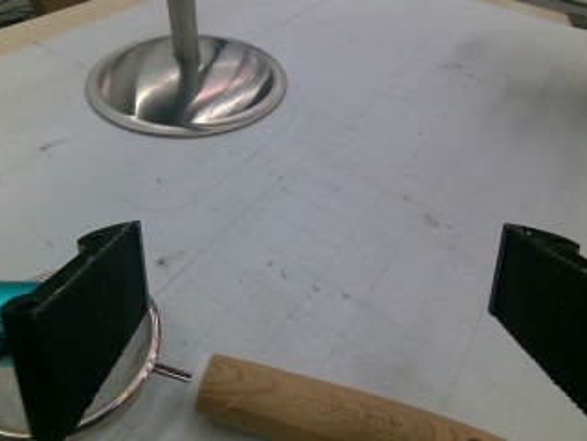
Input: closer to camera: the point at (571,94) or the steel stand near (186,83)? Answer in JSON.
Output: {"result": "steel stand near (186,83)"}
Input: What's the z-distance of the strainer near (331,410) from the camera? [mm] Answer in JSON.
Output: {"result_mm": 135}
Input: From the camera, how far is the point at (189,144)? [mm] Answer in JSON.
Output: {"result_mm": 252}
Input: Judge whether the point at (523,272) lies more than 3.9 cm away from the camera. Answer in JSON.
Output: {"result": true}
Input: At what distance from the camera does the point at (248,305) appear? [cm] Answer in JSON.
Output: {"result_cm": 17.9}
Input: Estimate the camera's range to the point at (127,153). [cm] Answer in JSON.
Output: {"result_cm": 24.1}
